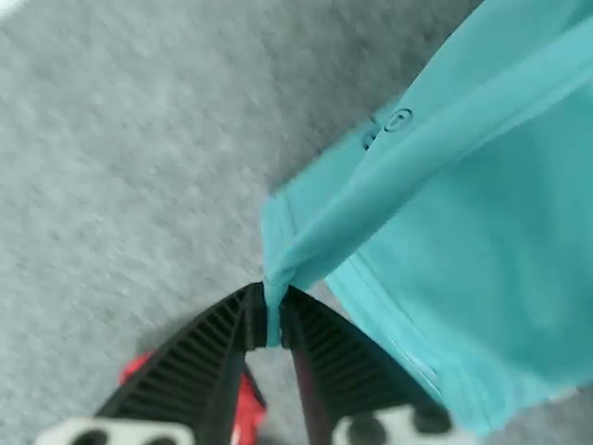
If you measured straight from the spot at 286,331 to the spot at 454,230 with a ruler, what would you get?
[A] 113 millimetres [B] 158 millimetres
A
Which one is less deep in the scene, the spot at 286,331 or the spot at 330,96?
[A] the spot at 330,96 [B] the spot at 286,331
B
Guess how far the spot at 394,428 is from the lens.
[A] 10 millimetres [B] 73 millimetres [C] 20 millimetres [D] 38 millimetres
B
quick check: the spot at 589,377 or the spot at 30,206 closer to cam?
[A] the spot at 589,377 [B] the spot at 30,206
A
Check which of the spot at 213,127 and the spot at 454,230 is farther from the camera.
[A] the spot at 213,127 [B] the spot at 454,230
A
